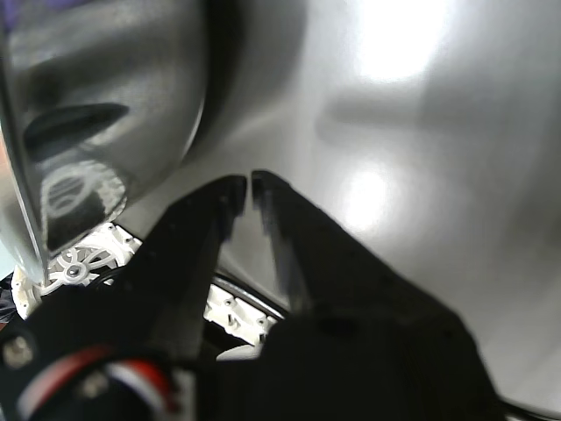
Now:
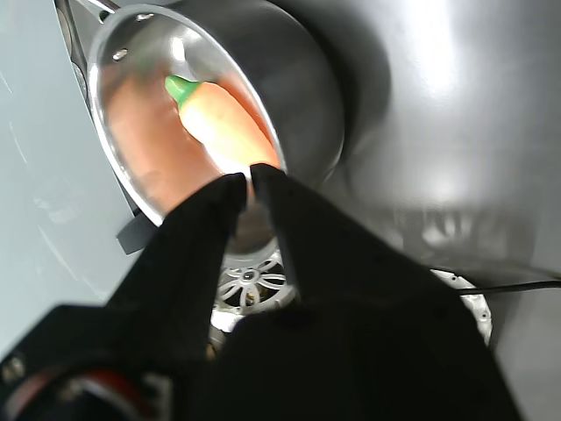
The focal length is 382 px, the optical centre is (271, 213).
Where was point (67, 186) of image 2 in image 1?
out of view
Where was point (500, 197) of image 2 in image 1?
[444, 280]
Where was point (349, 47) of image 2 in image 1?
out of view
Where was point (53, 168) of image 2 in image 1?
out of view
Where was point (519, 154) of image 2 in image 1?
[505, 227]
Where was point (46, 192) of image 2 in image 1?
out of view
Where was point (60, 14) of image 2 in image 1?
out of view
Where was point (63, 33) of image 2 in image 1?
out of view
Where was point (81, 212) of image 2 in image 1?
out of view
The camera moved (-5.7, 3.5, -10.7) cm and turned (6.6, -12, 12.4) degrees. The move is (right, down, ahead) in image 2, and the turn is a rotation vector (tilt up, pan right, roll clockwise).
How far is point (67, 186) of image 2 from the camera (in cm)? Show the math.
Same point in image 1: out of view, so can't triangulate
Estimated depth ≈ 52.3 cm
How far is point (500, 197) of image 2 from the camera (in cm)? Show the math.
Same point in image 1: (444, 280)
Lens distortion: too large to triangulate
Estimated depth ≈ 22.9 cm
